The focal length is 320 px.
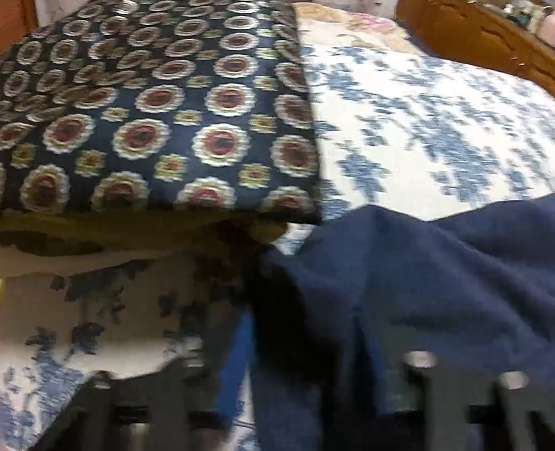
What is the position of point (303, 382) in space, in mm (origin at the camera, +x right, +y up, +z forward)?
(9, -60, 111)

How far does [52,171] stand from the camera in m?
0.07

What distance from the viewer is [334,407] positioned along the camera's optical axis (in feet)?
0.34

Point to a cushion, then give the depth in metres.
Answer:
(130, 122), 0.085 metres

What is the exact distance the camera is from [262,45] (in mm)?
119

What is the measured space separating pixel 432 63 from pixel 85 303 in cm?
40.7

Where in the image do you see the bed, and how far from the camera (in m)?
[441, 132], 0.229 m

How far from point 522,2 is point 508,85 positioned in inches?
66.25

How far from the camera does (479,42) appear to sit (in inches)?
47.98

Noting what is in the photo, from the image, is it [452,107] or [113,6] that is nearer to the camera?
[113,6]

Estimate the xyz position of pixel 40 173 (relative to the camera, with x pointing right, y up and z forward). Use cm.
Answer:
(-6.7, 1.4, 7.0)

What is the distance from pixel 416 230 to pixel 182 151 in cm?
11.0

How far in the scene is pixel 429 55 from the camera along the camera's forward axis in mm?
1078

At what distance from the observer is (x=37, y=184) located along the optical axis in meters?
0.07

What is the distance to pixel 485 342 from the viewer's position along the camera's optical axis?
11.8 centimetres

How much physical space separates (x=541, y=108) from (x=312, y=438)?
496mm

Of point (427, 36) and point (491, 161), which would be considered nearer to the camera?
point (491, 161)

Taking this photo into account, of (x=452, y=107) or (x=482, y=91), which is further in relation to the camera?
(x=482, y=91)

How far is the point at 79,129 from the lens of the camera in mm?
78
